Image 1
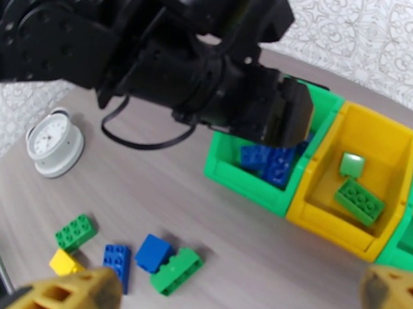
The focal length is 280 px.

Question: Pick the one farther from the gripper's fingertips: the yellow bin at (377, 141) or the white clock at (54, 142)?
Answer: white clock

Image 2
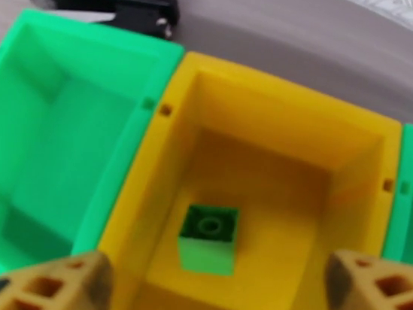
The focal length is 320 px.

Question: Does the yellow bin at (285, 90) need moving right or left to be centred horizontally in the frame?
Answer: left

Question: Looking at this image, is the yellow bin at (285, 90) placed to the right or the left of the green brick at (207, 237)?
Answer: right

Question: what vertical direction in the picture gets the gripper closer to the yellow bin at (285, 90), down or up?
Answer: up

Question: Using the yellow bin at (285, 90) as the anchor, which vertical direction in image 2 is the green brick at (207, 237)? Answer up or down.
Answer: down

